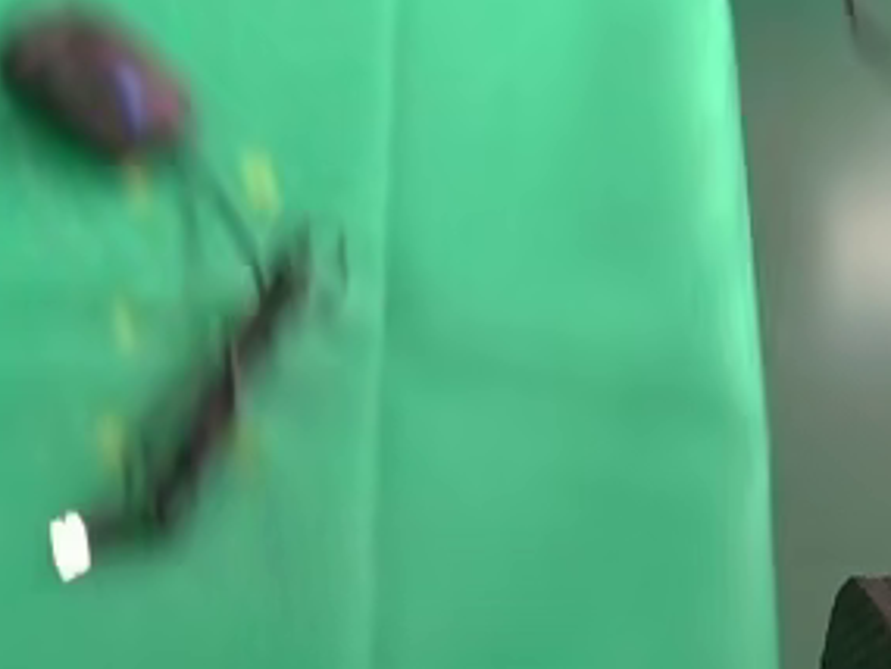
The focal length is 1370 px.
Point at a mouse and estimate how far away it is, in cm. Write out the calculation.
Pixel: (89, 79)
Endpoints: (61, 132), (130, 35)
Size in the image = √((130 - 61)² + (132 - 35)²) = 119 px
Physical size ≈ 5.3 cm
Distance from the camera = focal length × physical size / size in the image = 1370 × 5.3 / 119 = 61.0 cm
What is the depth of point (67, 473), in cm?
53.9
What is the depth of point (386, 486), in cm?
53.2
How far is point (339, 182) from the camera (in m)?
0.601
